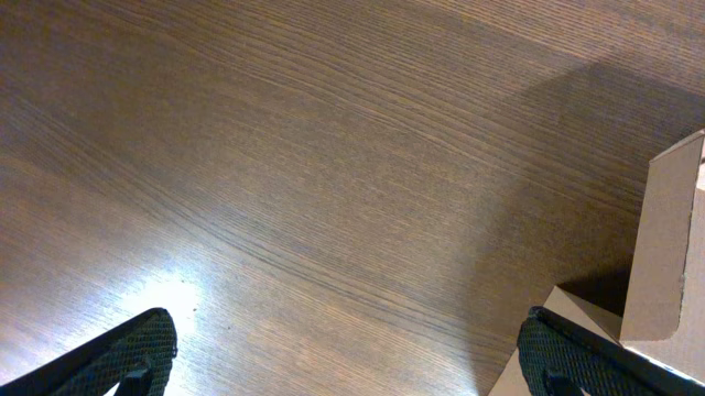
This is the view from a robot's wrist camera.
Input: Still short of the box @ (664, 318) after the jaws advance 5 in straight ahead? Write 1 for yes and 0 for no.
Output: 0
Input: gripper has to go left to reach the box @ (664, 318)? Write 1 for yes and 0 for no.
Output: 0
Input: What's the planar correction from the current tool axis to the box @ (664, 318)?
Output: right by 6.5 in, then down by 2.6 in
